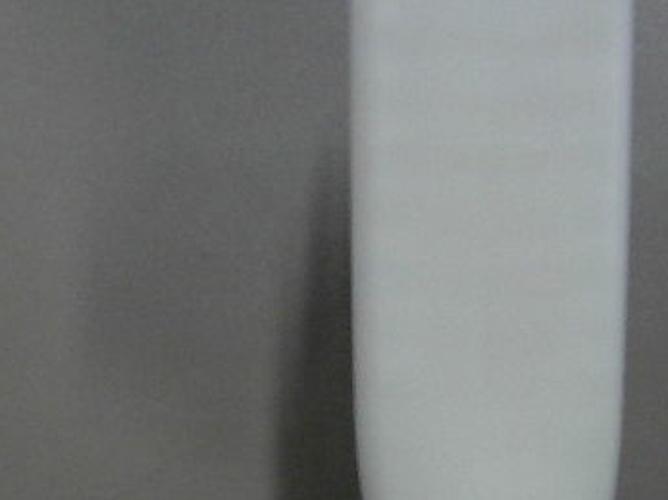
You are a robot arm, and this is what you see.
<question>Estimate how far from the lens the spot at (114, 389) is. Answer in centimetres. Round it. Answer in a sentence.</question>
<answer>The spot at (114, 389) lies at roughly 28 cm from the camera.</answer>
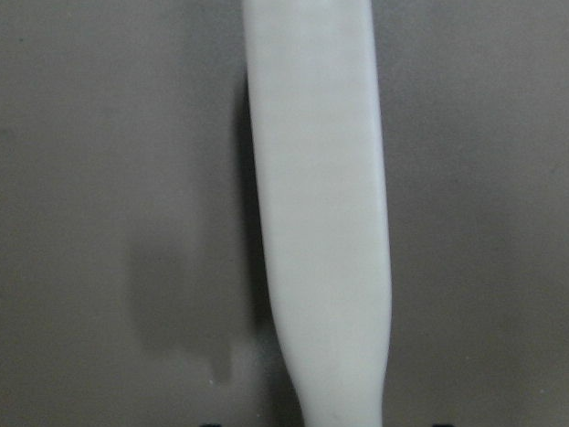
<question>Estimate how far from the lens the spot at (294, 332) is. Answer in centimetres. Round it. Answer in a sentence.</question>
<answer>The spot at (294, 332) lies at roughly 13 cm from the camera.</answer>
